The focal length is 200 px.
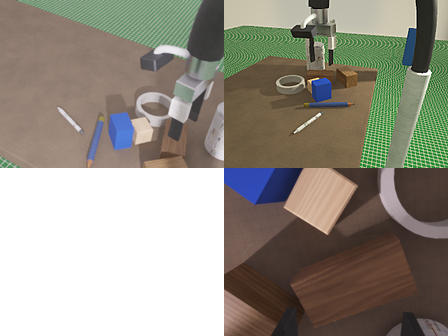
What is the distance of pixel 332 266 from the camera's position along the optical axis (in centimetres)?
15.6

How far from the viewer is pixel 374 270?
0.501ft

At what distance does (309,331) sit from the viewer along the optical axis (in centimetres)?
21.5

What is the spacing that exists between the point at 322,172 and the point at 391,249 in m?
0.073

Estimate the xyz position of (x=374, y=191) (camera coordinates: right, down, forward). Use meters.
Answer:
(0.032, -0.051, 0.169)

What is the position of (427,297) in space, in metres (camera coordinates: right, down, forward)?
(0.090, 0.044, 0.191)

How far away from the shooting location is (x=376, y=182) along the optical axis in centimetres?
16.7

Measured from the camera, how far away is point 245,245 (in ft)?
0.634

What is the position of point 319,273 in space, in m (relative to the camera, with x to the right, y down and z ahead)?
(-0.013, 0.017, 0.158)

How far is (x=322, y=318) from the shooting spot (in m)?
0.169

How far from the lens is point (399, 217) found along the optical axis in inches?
5.89

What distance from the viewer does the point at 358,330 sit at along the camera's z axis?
0.685 ft

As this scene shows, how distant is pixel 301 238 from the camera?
0.186m
